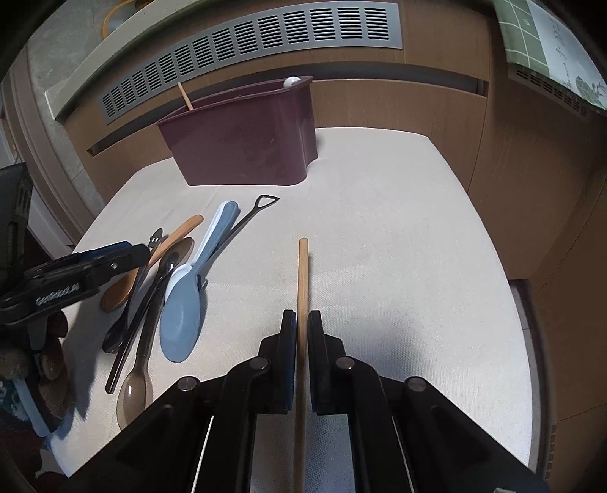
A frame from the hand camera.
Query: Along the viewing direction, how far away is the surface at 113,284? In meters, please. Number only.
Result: 0.18
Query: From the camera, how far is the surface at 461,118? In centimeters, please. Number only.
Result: 26
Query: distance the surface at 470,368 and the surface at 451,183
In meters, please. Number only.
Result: 0.20
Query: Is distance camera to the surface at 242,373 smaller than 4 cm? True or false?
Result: False
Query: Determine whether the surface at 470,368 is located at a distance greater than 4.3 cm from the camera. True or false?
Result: True
